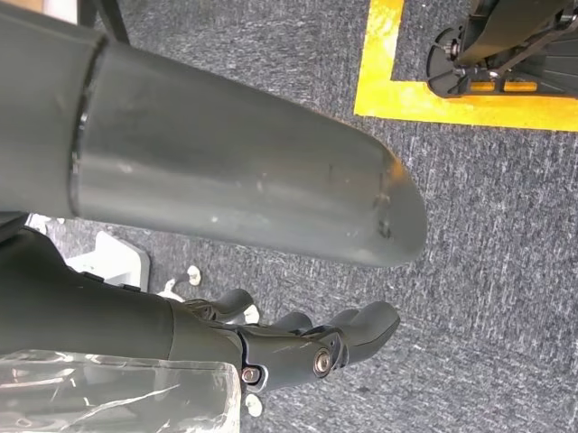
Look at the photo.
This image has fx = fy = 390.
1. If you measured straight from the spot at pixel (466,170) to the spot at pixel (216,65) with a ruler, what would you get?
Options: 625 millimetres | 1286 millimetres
625 millimetres
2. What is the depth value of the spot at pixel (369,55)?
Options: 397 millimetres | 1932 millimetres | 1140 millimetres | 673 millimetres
673 millimetres
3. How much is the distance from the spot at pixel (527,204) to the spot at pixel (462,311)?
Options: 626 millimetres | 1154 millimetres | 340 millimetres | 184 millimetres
184 millimetres
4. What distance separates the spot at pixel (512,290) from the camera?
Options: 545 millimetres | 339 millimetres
545 millimetres
